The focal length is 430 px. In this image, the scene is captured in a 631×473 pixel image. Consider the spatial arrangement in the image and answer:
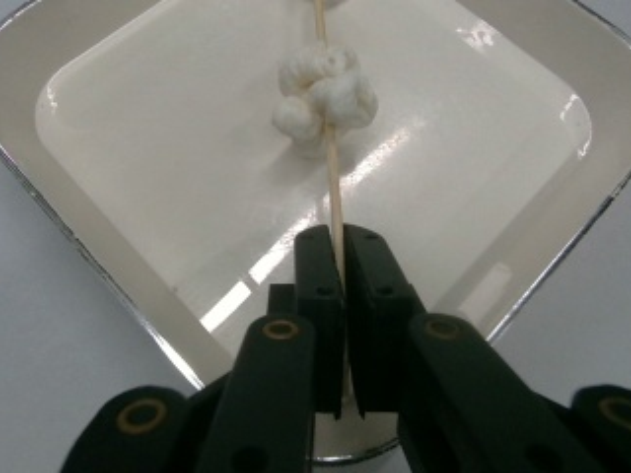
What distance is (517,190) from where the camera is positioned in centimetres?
12.9

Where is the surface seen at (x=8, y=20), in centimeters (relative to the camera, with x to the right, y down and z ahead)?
(-8.5, -6.0, 11.2)

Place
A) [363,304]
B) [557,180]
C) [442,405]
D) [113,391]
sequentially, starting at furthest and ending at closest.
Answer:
[557,180]
[113,391]
[363,304]
[442,405]

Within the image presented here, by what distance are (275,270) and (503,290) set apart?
0.204 feet

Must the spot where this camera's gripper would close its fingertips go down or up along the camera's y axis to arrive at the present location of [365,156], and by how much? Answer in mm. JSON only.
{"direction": "up", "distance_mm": 31}

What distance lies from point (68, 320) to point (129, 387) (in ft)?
0.08

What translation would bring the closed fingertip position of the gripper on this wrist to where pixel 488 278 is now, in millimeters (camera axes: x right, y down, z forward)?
(44, 4, 6)

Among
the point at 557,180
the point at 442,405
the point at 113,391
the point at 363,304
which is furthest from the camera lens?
the point at 557,180

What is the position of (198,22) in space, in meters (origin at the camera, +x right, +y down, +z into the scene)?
(-0.039, -0.071, 0.140)

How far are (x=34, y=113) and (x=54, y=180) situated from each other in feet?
0.09

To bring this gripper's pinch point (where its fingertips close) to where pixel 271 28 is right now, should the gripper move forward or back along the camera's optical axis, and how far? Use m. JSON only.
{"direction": "forward", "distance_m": 0.027}

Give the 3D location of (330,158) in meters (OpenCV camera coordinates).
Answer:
(0.004, -0.023, 0.125)

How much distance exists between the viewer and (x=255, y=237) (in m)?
0.12

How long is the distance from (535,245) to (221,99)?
10.1 cm

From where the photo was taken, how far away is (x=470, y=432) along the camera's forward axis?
50 millimetres

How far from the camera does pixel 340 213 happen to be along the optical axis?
114mm

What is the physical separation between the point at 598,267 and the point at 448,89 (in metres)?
0.07

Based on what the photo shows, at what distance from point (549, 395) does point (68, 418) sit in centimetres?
12.2

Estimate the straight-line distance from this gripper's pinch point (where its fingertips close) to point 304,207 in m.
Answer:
0.02

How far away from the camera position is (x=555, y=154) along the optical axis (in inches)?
5.27

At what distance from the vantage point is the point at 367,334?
0.08m

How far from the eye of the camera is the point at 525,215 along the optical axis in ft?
0.42

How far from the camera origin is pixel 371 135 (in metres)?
0.13

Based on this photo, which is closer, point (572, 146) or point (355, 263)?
point (355, 263)

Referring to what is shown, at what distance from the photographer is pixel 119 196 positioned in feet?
0.39

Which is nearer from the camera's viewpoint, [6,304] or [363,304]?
[363,304]

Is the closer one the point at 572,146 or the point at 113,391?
the point at 113,391
